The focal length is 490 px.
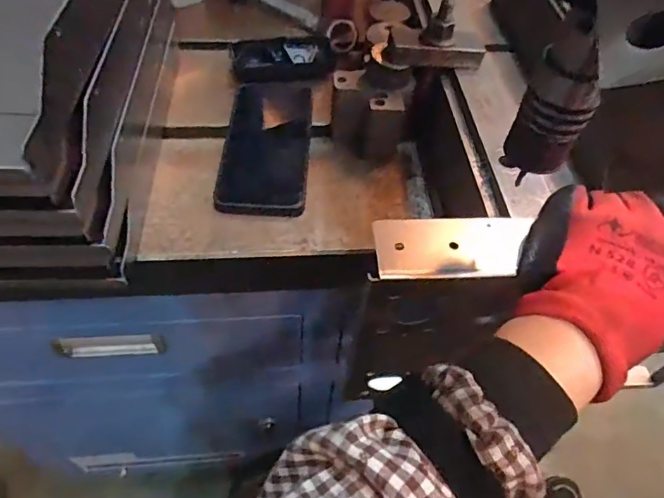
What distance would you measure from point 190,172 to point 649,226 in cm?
36.4

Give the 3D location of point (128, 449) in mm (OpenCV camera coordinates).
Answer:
(-341, 335, 826)

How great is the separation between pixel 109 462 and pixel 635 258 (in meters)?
0.866

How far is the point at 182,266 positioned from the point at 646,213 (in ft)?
1.091

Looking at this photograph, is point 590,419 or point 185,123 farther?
point 590,419

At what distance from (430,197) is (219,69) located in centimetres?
27.9

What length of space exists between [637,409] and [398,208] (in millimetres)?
1026

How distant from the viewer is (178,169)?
457 millimetres

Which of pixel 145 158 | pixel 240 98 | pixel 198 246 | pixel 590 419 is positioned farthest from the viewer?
pixel 590 419

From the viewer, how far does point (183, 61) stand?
1.783 ft

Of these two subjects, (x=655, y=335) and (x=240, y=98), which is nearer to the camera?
(x=655, y=335)

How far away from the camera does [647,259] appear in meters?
0.278

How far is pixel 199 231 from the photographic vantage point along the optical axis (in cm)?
41.1

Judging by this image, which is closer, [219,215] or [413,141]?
[219,215]

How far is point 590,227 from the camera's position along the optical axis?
0.293 metres

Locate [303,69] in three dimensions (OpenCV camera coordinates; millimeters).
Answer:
(-31, -196, 537)

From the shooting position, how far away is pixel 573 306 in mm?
259

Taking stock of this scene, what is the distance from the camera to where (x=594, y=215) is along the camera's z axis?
29.9 centimetres

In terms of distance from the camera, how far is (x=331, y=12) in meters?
0.591

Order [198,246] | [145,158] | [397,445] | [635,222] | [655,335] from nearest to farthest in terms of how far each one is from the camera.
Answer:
1. [397,445]
2. [655,335]
3. [635,222]
4. [198,246]
5. [145,158]

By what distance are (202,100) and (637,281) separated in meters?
0.432

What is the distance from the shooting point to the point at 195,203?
430 millimetres

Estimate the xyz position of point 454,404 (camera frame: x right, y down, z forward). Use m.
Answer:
(0.057, 0.072, 0.228)
